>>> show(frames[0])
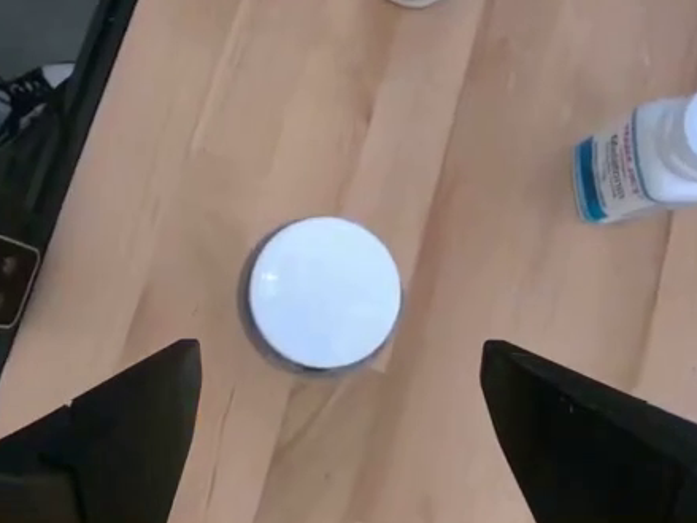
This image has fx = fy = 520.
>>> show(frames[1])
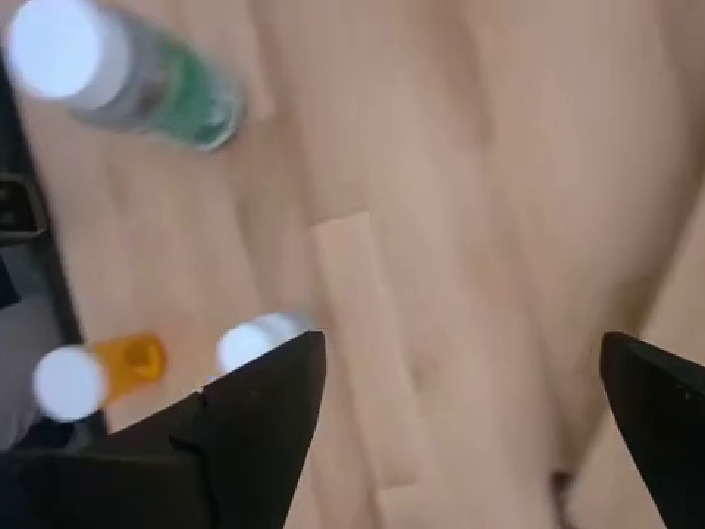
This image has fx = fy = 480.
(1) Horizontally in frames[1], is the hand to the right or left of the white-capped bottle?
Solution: right
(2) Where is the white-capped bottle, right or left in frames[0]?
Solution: right
